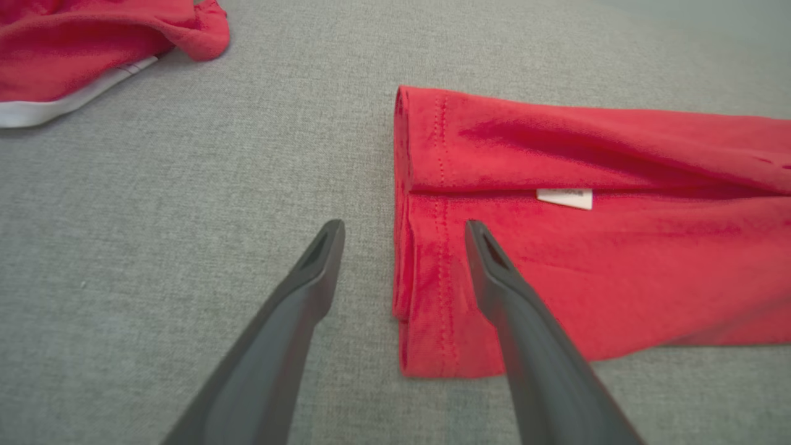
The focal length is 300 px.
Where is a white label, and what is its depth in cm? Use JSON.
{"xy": [566, 196], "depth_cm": 13.8}
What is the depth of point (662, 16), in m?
0.321
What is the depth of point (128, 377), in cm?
9.7
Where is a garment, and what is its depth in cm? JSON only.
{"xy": [655, 269], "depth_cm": 12.2}
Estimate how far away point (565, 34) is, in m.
0.241
